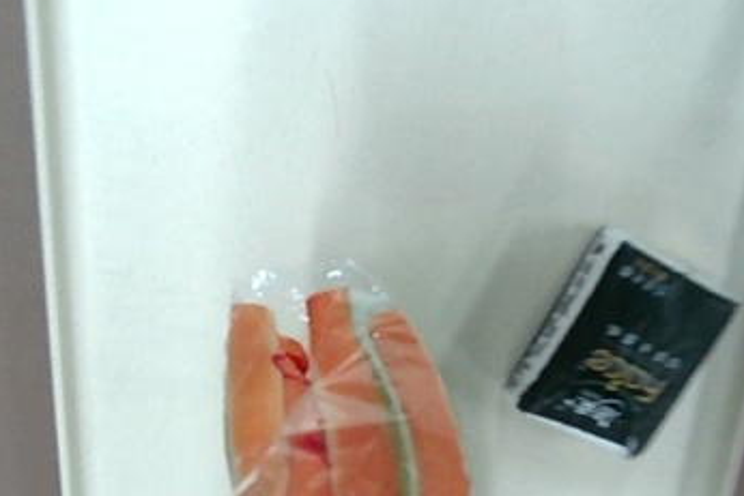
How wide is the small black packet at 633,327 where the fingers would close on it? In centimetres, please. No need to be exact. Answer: Close to 5 centimetres.
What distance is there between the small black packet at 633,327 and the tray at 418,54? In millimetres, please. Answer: Close to 119 millimetres.
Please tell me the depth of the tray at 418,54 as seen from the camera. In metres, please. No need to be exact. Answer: Its depth is about 0.28 metres.
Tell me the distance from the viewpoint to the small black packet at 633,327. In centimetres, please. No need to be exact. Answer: Close to 29 centimetres.
